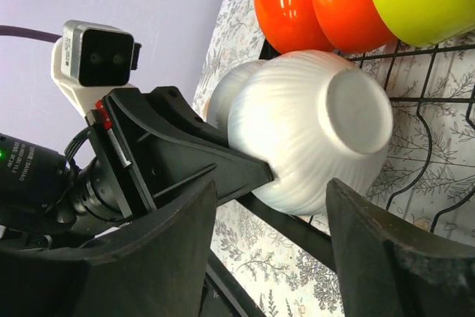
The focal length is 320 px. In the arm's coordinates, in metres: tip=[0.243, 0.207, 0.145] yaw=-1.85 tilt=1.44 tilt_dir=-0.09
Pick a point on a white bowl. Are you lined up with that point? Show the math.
White bowl: pixel (311, 119)
Where the gripper would land if lowered vertically: (434, 222)
Error right in the image ≈ 0.005 m (as if seen from straight overhead; perspective puts the point's pixel left of the landing spot)
Error up in the image ≈ 0.041 m
Image right, in the arm's axes = (cos(yaw), sin(yaw)) = (cos(-1.85), sin(-1.85)) = (-0.276, -0.961)
Image up, in the arm's axes = (-sin(yaw), cos(yaw)) = (0.961, -0.276)
Move = error right * image right + error up * image up = 0.005 * (-0.276, -0.961) + 0.041 * (0.961, -0.276) = (0.038, -0.016) m
Goal = tip + move = (0.243, 0.207) + (0.038, -0.016) = (0.281, 0.191) m
Distance to move = sqrt(0.038^2 + (-0.016)^2) = 0.041 m
Lined up (within 0.02 m)? 0.041 >= 0.02, so no
